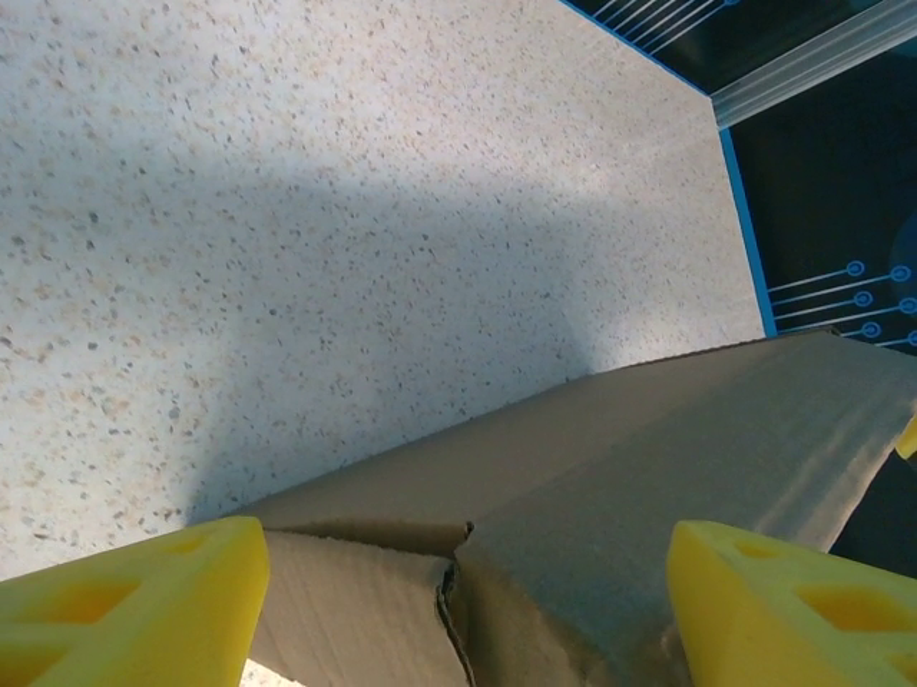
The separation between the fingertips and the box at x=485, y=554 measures 11 mm.
